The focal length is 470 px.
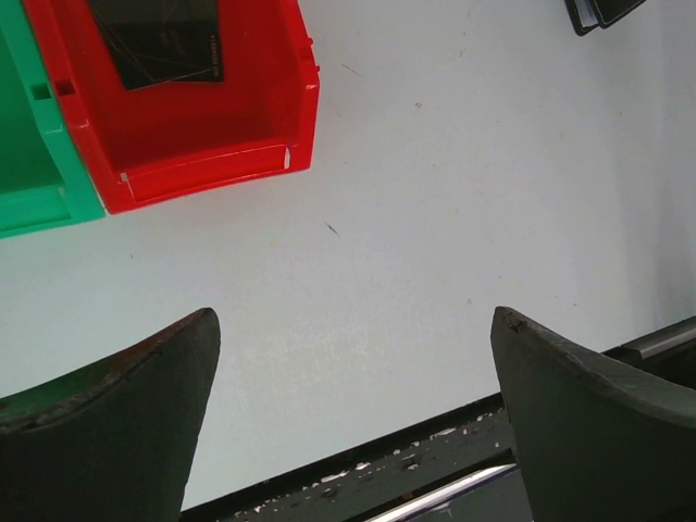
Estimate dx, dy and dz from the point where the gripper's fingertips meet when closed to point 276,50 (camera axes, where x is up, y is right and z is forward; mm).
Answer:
(135, -41, 110)

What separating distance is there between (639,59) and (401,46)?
254 mm

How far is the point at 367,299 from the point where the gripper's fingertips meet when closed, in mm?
204

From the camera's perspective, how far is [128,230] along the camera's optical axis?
0.955ft

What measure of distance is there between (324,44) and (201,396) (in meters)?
0.270

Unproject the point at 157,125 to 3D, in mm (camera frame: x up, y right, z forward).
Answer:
(83, -116, 287)

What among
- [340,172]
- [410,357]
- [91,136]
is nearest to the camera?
[91,136]

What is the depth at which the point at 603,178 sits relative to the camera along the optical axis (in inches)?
16.84

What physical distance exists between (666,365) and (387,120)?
0.387 m

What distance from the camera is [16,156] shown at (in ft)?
0.874

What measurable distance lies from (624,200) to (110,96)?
439 millimetres

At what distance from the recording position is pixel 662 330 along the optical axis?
47.6 centimetres

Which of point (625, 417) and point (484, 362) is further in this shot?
point (484, 362)

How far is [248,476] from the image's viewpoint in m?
0.332

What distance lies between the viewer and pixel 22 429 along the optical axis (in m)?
0.064

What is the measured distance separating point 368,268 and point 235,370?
0.391ft

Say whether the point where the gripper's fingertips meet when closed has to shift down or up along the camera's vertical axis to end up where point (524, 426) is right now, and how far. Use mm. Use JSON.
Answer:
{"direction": "down", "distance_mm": 25}

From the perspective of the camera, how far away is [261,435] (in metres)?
0.333

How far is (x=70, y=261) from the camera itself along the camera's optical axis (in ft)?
0.923

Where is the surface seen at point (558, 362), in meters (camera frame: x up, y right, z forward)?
(-0.022, 0.045, 0.099)

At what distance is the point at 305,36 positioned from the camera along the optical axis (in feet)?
0.796

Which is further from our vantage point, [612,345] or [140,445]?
[612,345]

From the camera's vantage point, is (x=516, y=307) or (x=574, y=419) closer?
(x=574, y=419)

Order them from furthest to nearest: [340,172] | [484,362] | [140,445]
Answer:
1. [484,362]
2. [340,172]
3. [140,445]

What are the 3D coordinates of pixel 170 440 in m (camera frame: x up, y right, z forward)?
(-0.043, -0.042, 0.111)

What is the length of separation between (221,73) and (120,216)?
110 millimetres

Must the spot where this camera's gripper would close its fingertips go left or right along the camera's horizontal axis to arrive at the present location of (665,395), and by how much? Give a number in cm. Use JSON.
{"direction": "right", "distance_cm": 5.2}
